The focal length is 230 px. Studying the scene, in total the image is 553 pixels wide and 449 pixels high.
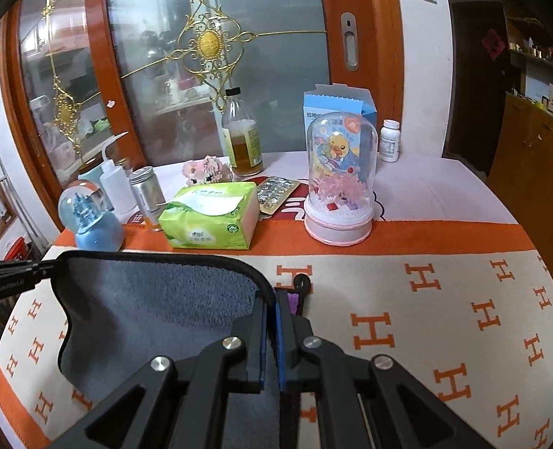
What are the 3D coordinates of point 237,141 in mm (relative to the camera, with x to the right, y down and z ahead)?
(-81, -173, 455)

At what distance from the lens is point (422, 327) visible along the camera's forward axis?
207mm

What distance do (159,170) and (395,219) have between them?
64.4cm

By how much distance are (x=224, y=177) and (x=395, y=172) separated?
384mm

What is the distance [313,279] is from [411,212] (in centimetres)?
23.1

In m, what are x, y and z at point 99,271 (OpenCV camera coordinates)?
(-0.170, 0.043, 0.171)

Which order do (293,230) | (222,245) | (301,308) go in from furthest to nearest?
(293,230), (222,245), (301,308)

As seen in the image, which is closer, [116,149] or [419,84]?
[419,84]

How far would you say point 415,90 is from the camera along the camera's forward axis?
0.45 metres

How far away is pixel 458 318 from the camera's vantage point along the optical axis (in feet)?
0.66

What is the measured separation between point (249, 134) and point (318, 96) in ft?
0.54

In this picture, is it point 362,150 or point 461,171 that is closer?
point 362,150

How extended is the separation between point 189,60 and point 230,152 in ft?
1.06

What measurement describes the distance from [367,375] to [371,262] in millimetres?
252

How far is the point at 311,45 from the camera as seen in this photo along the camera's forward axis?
1.482 ft

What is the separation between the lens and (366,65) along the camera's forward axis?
0.45 metres

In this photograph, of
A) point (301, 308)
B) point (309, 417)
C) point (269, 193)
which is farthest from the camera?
point (269, 193)

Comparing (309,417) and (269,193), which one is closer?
(309,417)

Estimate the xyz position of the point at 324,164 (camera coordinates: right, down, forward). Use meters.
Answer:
(0.059, -0.074, 0.273)

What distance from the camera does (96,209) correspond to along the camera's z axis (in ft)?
1.01

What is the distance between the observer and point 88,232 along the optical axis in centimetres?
30.2

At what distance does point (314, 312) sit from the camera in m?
0.25

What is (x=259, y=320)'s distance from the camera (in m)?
0.09
